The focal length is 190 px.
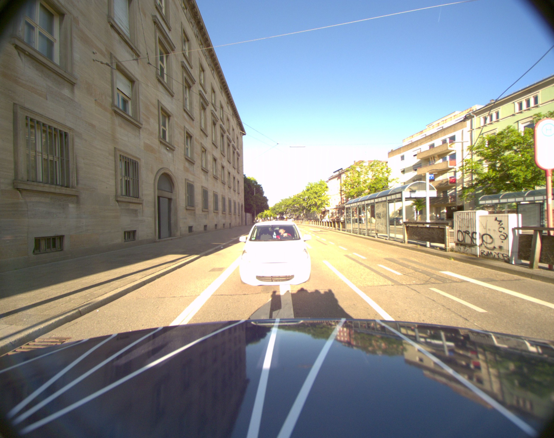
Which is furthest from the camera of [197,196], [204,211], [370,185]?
[370,185]

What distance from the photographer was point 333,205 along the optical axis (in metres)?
67.6

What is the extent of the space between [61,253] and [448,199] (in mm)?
41150

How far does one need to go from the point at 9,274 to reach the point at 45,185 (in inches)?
107

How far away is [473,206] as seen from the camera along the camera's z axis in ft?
92.2

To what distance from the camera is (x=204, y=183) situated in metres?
19.3

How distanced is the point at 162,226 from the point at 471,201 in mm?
39149

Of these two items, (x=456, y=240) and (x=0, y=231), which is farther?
(x=456, y=240)

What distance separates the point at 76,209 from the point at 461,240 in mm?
13632

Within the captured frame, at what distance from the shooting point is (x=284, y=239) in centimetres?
539

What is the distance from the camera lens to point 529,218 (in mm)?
13724

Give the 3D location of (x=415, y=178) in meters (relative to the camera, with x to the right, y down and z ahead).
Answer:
(26.07, -8.05, 36.81)

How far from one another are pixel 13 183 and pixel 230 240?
34.8ft

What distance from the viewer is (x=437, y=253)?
7481 mm

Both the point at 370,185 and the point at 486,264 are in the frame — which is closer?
the point at 486,264

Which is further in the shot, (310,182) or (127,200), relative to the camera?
(310,182)

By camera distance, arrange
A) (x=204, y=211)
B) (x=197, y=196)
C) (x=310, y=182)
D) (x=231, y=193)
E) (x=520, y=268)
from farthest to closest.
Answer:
(x=310, y=182) → (x=231, y=193) → (x=204, y=211) → (x=197, y=196) → (x=520, y=268)

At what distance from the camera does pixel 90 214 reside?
302 inches

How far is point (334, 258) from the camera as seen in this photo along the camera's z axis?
26.0 feet

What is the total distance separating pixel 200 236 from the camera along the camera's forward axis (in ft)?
56.4

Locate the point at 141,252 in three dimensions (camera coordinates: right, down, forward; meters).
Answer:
(-6.52, 1.48, 9.31)

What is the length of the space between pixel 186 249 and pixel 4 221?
5964mm

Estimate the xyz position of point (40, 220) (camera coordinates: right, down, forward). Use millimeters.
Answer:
(-7432, -28, 6081)
